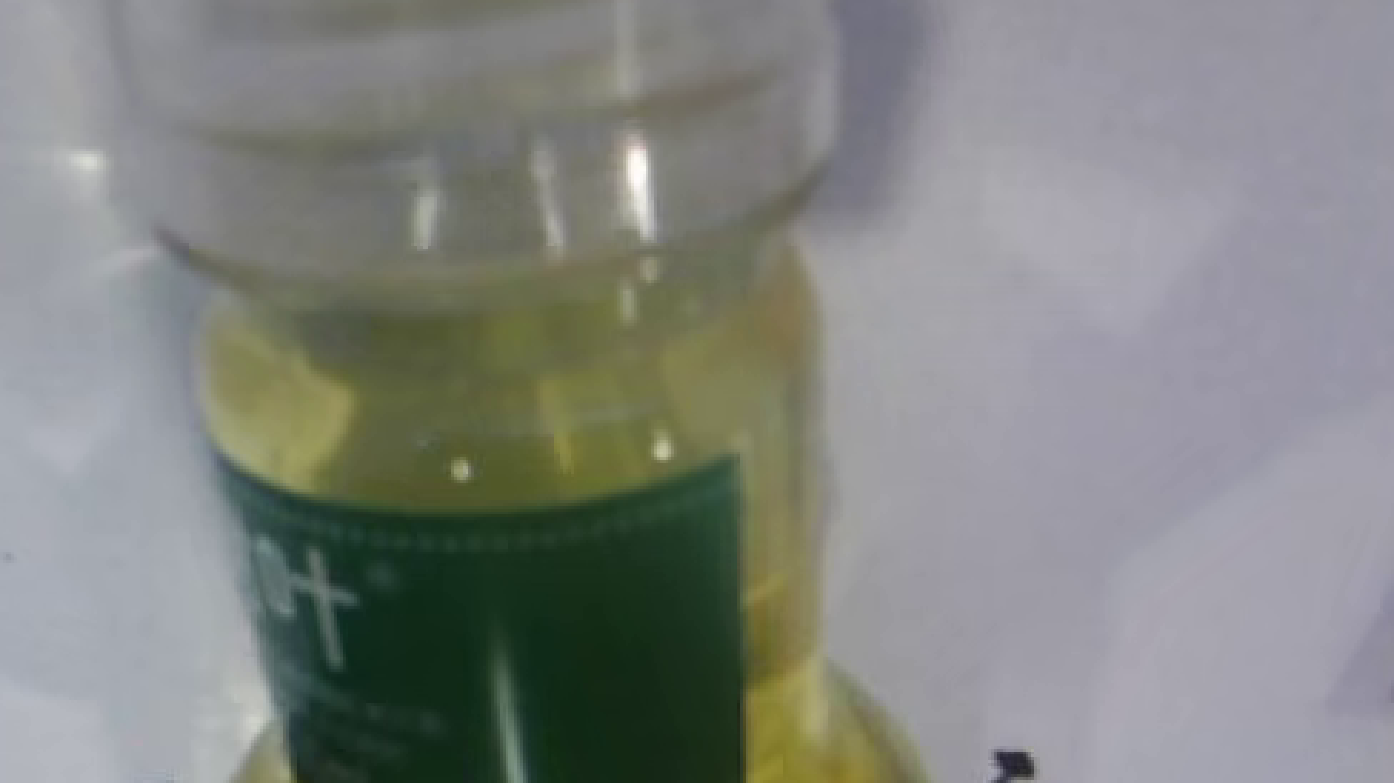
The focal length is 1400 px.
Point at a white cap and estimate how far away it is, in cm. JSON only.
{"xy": [392, 75], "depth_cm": 10.8}
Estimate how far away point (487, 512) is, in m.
0.073
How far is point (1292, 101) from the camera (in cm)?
12.0
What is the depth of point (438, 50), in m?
0.107
